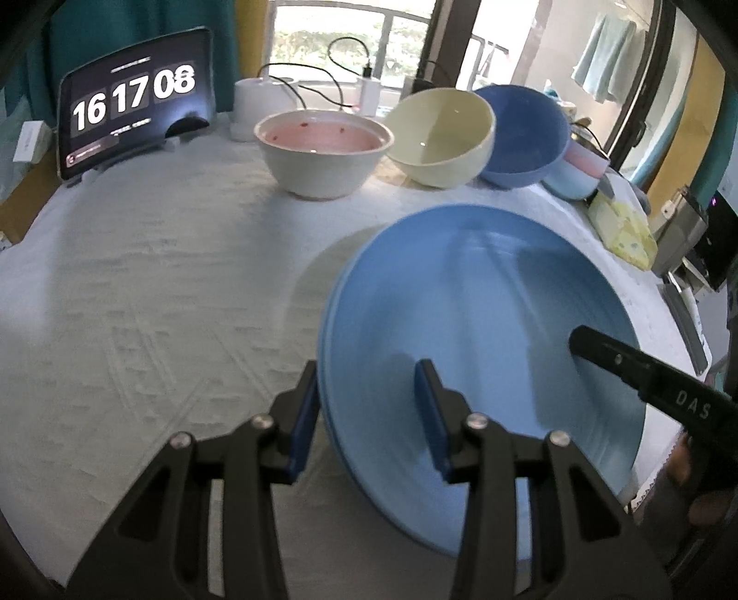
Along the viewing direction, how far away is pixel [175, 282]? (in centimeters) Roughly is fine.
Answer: Approximately 16 centimeters
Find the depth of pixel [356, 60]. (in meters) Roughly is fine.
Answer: Approximately 1.40 meters
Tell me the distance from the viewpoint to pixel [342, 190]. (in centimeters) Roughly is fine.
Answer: Approximately 22 centimeters
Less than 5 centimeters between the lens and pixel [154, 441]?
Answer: No
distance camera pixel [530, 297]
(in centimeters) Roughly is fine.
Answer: Approximately 16 centimeters
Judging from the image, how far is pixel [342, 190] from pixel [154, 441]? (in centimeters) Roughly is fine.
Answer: Approximately 22 centimeters
